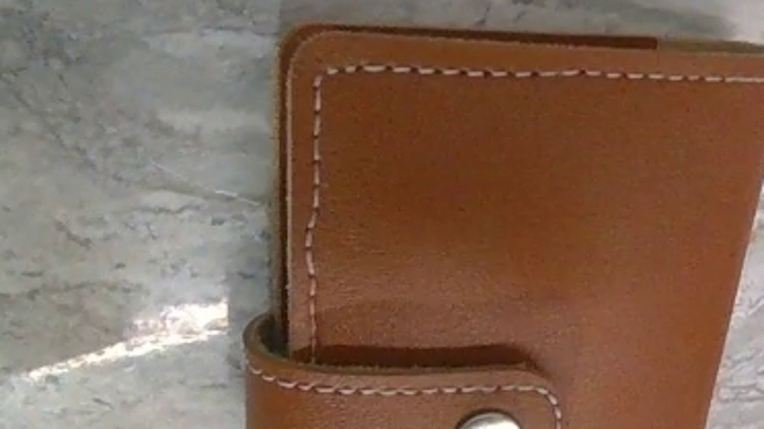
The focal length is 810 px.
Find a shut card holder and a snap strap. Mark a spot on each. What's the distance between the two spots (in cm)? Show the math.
Shut card holder: at (530, 267), depth ~ 10.9 cm
Snap strap: at (407, 421), depth ~ 10.9 cm
Gap in the image plane ~ 2.7 cm
Depth gap = 10.9 - 10.9 = 0.0 cm
Distance = sqrt(gap in the image plane**2 + depth gap**2) = sqrt(2.7**2 + 0.0**2) = 2.7 cm
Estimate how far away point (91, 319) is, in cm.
11.1
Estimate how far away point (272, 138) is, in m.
0.11
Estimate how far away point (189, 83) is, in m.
0.10
